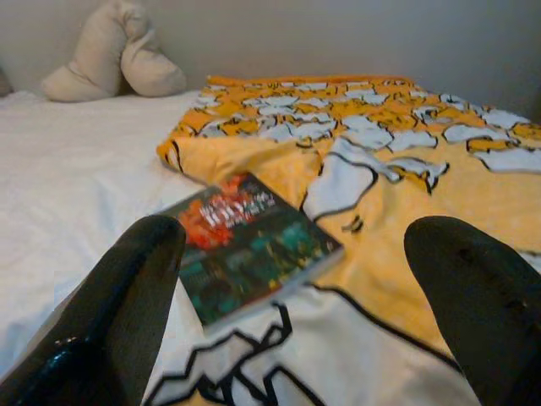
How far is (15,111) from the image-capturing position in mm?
1012

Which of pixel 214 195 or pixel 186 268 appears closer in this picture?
pixel 186 268

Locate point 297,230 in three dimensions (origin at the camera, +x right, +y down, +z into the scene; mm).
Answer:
(25, 30, 341)

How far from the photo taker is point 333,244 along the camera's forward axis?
1.036ft

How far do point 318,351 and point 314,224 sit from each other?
0.13 metres

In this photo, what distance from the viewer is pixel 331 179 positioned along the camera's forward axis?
1.293 feet

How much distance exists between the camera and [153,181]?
53.0cm

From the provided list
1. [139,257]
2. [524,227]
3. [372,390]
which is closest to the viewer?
[139,257]

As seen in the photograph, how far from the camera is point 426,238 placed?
94 millimetres

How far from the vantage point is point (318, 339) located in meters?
0.25

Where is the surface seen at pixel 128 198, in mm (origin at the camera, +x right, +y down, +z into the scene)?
(-201, -2, 480)

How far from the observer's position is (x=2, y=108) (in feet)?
3.47

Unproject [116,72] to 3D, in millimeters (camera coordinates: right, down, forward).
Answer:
(-522, -429, 1148)

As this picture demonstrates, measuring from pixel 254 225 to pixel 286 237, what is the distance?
0.04 meters

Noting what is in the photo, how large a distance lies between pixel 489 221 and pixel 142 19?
1139mm

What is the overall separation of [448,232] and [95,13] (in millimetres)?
1300

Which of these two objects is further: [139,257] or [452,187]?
[452,187]

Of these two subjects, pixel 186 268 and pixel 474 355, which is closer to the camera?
pixel 474 355

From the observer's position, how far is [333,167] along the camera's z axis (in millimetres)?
413

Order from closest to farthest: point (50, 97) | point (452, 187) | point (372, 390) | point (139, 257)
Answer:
point (139, 257)
point (372, 390)
point (452, 187)
point (50, 97)

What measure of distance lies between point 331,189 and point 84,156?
1.649 ft

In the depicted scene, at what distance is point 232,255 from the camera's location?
0.33 metres
